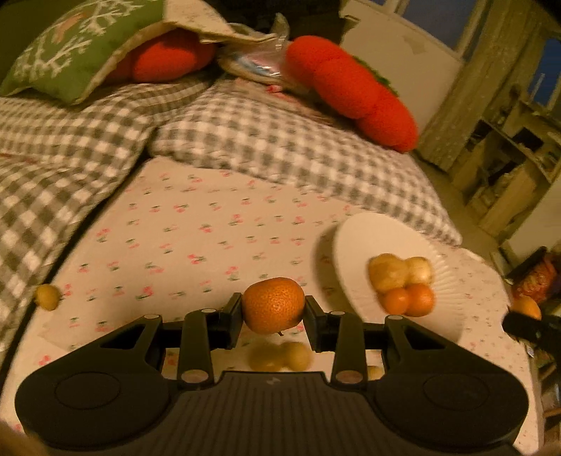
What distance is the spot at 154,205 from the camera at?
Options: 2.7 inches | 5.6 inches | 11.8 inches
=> 11.8 inches
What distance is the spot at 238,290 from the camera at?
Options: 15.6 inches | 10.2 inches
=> 10.2 inches
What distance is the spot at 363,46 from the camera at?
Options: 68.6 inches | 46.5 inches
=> 68.6 inches
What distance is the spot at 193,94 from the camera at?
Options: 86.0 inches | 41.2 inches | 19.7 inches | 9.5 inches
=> 19.7 inches
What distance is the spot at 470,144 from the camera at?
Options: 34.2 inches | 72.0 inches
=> 72.0 inches
